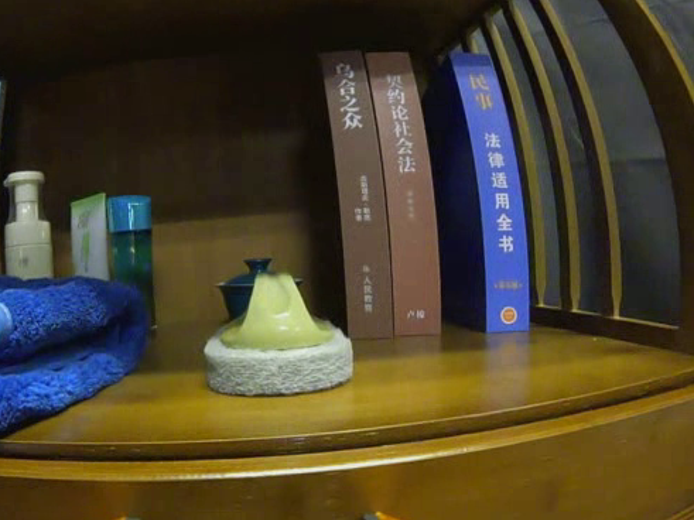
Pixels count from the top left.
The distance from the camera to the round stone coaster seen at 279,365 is 195 millimetres.
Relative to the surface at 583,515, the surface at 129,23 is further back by 236 millimetres.
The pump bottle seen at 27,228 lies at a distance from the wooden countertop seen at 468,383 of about 366 millimetres.
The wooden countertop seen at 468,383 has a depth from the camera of 202 millimetres.
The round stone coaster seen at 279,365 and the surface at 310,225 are 320 millimetres apart.
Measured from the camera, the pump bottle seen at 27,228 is 329 millimetres away.
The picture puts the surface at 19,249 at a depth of 322 millimetres.
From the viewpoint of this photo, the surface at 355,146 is 350 millimetres away.
